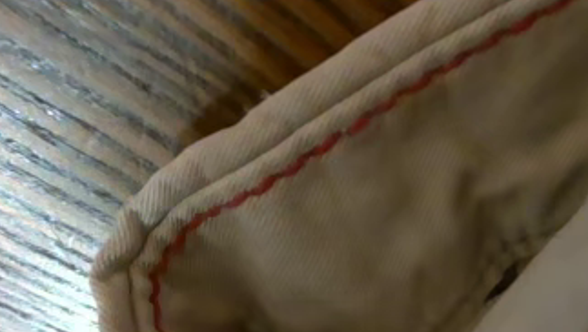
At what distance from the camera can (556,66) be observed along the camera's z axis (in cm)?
6.8

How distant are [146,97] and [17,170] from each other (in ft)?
0.064

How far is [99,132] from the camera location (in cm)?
7.4

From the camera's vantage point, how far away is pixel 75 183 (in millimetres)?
77

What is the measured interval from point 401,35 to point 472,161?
0.74 inches

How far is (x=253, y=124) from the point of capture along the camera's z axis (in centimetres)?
7.0

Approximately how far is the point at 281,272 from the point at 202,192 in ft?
0.049

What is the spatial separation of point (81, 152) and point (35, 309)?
2.7 centimetres

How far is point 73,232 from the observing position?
0.264 feet

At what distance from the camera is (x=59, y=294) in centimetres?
8.5

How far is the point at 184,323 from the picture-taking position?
0.080 meters

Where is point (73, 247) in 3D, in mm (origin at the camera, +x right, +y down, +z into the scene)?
(-29, 11, 81)

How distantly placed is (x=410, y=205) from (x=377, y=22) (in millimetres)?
23

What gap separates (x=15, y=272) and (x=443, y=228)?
2.30 inches

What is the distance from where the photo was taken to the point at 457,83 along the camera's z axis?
68mm

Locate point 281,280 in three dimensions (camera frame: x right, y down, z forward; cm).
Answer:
(-0.2, 1.5, 7.9)

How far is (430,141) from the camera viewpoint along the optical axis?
2.82 inches

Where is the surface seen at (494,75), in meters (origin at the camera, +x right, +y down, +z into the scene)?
(0.023, -0.010, 0.068)
